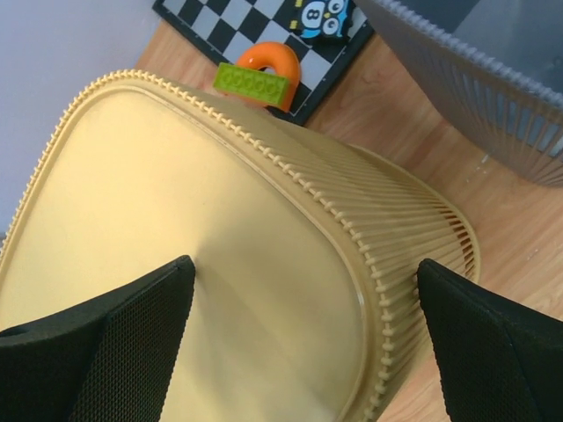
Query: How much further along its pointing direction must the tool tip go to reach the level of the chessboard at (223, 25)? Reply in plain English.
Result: That'd be 16.7 inches.
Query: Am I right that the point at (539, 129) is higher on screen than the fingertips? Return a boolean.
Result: True.
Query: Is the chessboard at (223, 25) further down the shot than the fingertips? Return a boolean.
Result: False.
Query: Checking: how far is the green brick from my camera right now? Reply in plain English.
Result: The camera is 17.1 inches from the green brick.
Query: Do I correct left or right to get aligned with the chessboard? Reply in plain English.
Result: From what I can see, left.
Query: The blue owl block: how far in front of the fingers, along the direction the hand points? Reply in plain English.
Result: Close to 13.7 inches.
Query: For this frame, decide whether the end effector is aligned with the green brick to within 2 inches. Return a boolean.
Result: False
